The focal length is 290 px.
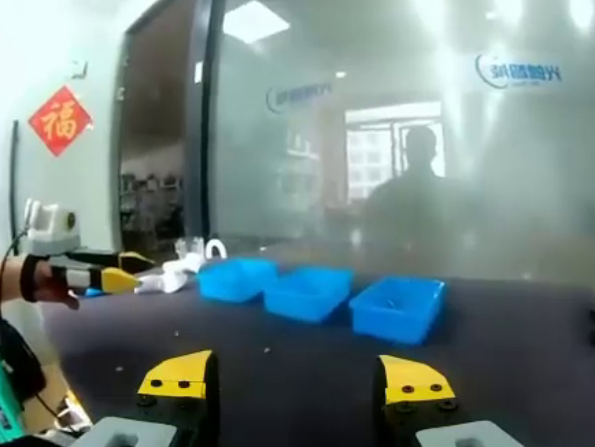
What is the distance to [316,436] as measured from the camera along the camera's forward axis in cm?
20.9

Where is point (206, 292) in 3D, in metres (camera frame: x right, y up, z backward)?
(-0.194, -0.148, -0.587)

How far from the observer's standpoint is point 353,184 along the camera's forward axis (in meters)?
0.78

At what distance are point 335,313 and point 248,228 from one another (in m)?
0.57

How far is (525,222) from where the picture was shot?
541 millimetres

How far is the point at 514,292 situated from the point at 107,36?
2421 mm

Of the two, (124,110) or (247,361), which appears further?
(124,110)

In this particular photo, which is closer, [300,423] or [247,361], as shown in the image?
[300,423]

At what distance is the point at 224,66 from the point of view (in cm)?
99.1

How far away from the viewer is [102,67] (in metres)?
1.38

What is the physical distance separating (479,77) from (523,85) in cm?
12.1

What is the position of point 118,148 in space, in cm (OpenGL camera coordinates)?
(-115.6, 47.9, -157.6)

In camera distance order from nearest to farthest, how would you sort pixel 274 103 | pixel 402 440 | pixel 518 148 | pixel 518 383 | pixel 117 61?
1. pixel 402 440
2. pixel 518 383
3. pixel 518 148
4. pixel 274 103
5. pixel 117 61

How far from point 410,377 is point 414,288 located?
0.46 m

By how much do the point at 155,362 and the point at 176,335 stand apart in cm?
8.5

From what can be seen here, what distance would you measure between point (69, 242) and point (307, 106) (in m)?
0.72

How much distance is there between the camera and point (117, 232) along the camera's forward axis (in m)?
1.61

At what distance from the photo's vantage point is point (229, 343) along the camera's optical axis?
393 mm

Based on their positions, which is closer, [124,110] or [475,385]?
[475,385]

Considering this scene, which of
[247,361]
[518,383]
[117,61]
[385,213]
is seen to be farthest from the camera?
[117,61]

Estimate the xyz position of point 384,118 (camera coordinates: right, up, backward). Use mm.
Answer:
(227, 275, -703)

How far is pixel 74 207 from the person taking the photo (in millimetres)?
1377

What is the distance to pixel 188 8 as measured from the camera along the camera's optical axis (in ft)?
3.77
